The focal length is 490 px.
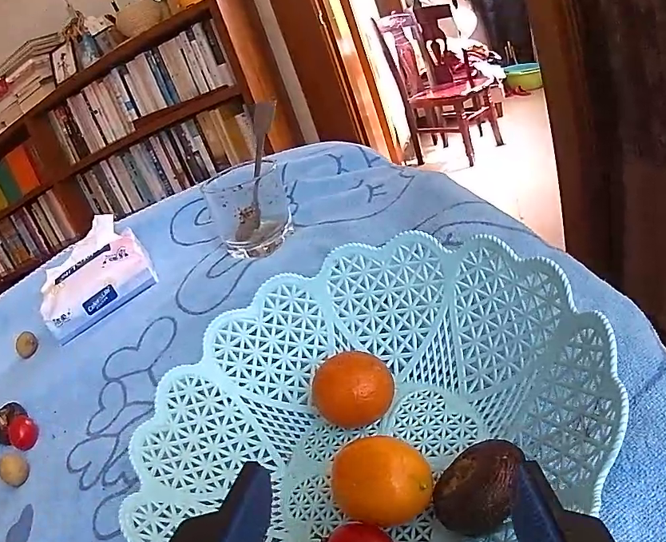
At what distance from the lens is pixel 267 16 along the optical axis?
132.7 centimetres

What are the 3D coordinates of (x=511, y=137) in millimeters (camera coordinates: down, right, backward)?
(-857, 1078, -2844)

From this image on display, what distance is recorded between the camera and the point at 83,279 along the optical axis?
0.454 meters

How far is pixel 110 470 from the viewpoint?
10.85 inches

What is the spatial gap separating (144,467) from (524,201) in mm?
2131

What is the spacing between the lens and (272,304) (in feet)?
0.905

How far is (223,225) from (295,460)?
0.261 m

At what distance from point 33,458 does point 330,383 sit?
269 millimetres

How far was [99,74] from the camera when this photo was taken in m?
1.337

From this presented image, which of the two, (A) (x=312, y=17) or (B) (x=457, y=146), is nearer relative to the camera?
(A) (x=312, y=17)

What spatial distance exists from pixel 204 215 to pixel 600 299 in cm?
46.5

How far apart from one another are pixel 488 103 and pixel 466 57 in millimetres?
349

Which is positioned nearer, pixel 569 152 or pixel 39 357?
pixel 39 357

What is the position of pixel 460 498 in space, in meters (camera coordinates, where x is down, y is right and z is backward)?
(0.080, 0.045, -0.157)

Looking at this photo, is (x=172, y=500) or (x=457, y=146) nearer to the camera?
(x=172, y=500)

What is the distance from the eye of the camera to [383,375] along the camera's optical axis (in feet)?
0.739

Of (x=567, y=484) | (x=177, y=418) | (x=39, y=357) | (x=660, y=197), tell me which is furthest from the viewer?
(x=660, y=197)

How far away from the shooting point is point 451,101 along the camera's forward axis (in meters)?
2.650

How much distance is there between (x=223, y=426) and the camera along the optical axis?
0.244 metres

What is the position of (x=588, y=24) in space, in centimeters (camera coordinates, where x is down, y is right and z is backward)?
(-52.1, 48.7, -80.6)

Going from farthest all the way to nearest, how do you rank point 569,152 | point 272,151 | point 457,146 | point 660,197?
point 457,146 → point 272,151 → point 660,197 → point 569,152

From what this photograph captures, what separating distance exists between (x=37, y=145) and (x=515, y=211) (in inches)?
74.65

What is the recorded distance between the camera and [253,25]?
50.22 inches
